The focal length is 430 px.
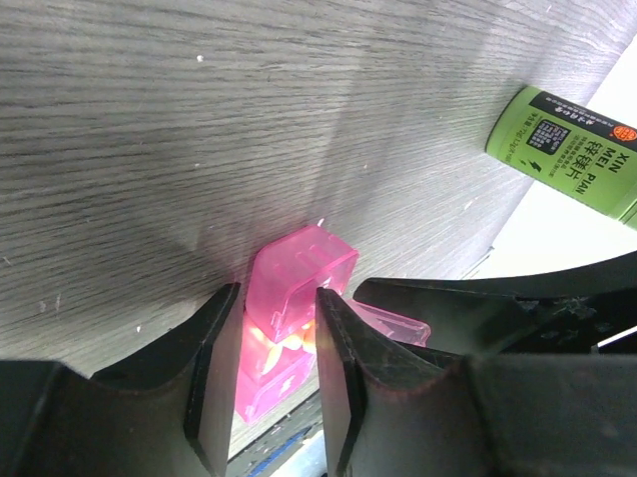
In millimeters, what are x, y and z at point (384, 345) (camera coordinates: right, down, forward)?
(13, 22, 91)

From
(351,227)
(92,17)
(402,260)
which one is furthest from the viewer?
(402,260)

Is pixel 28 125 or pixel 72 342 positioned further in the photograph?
pixel 72 342

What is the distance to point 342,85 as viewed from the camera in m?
0.131

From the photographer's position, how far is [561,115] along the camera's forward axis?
10.46 inches

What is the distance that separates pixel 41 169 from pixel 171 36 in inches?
1.35

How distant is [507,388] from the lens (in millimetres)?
34

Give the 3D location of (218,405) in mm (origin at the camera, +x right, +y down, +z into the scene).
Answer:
(-21, 36, 90)

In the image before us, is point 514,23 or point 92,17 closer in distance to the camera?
point 92,17

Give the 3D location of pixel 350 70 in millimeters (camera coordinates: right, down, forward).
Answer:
(9, -50, 129)

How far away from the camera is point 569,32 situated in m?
0.293

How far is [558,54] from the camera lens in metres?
0.304

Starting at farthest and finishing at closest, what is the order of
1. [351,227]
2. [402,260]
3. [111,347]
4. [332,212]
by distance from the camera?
[402,260] → [351,227] → [332,212] → [111,347]

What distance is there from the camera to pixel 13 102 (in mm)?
64

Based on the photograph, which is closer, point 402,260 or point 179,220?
point 179,220

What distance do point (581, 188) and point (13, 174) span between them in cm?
28.5

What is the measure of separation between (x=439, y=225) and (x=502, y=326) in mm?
166

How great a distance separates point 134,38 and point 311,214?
9.9cm

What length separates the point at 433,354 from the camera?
0.152 metres

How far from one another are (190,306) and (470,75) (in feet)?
0.530

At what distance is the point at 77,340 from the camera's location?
0.105 m

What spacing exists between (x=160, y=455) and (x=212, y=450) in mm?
29

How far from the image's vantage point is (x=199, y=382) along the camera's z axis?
0.073 meters
